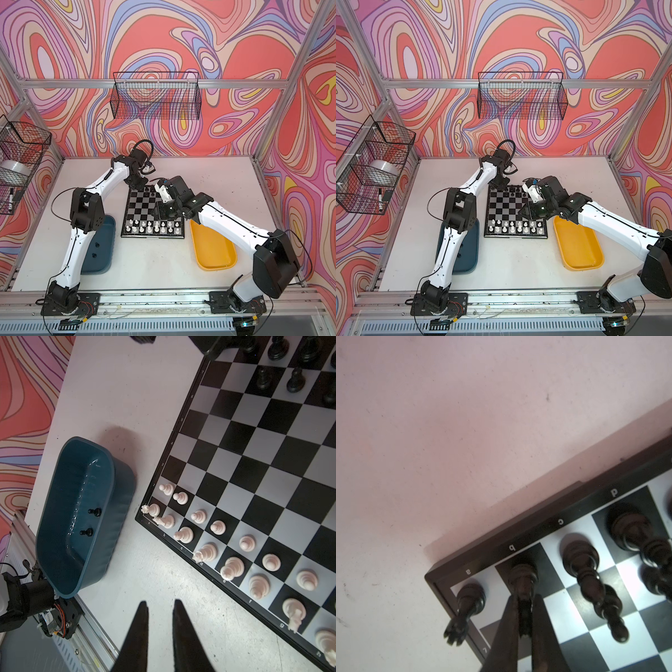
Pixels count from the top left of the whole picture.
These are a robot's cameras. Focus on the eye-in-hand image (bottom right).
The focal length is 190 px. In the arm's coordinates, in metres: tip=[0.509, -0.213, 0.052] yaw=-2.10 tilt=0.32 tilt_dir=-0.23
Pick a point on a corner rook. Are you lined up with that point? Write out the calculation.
Corner rook: at (469, 597)
Spot straight below the gripper: (524, 570)
Error right in the picture ≈ -0.031 m
Error up in the picture ≈ -0.005 m
Picture right, in the arm's axes = (cos(yaw), sin(yaw)) = (cos(-2.10), sin(-2.10)) = (-0.505, -0.863)
Picture up, in the arm's axes = (-sin(yaw), cos(yaw)) = (0.863, -0.505)
Move = error right * picture right + error up * picture up = -0.031 * (-0.505, -0.863) + (-0.005) * (0.863, -0.505) = (0.011, 0.029) m
Goal = tip + move = (0.509, -0.213) + (0.011, 0.029) = (0.520, -0.184) m
Length of the move = sqrt(0.011^2 + 0.029^2) = 0.031 m
Lined up (within 0.02 m)? 0.031 >= 0.02, so no
